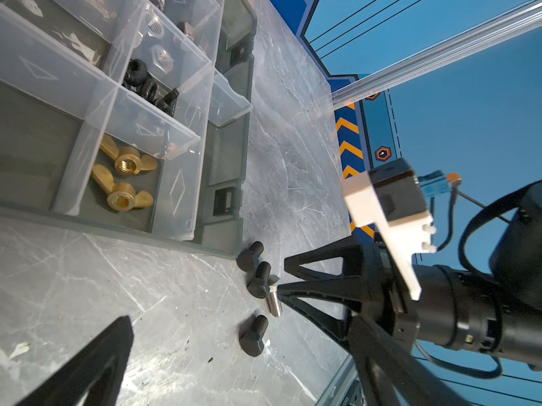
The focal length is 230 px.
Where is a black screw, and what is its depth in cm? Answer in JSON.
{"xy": [249, 257], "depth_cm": 26.6}
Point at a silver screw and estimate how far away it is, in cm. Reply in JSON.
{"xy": [278, 310], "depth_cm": 30.6}
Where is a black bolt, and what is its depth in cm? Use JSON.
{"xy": [251, 343], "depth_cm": 25.1}
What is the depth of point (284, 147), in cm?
42.0
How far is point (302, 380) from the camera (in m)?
0.345
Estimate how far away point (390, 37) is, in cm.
59.0
